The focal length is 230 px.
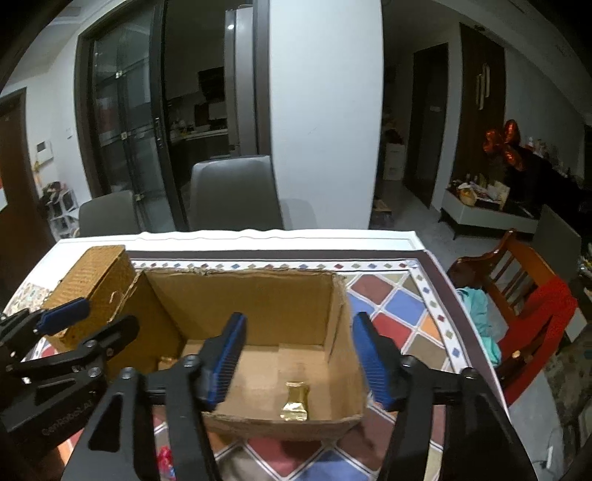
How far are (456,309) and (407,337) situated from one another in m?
0.131

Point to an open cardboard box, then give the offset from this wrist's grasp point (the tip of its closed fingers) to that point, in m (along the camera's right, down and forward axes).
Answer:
[259,292], offset (-0.044, 0.005, 0.113)

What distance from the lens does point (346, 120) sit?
41.00 inches

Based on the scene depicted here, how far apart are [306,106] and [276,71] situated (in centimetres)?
24.9

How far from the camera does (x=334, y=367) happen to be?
24.5 cm

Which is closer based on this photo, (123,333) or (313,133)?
(123,333)

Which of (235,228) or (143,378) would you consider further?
(235,228)

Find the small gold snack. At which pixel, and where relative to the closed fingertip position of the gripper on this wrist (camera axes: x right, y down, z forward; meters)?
(295, 402), offset (-0.006, 0.136, 0.098)

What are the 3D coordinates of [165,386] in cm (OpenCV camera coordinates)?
(-4.9, 4.8, 6.2)

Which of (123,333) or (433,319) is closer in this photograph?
(123,333)

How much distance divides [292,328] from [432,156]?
9.355 feet

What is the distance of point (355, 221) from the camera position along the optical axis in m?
1.421

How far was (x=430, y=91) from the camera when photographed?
196.4 centimetres

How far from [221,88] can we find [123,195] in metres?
2.975

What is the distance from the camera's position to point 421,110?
90.78 inches

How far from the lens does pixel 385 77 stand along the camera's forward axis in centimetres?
261.8

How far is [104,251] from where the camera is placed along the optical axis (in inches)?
14.31

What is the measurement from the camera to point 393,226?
5.436 feet

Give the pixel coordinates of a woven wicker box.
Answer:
[93, 285]

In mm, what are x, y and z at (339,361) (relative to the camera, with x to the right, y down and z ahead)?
(41, 111, 216)
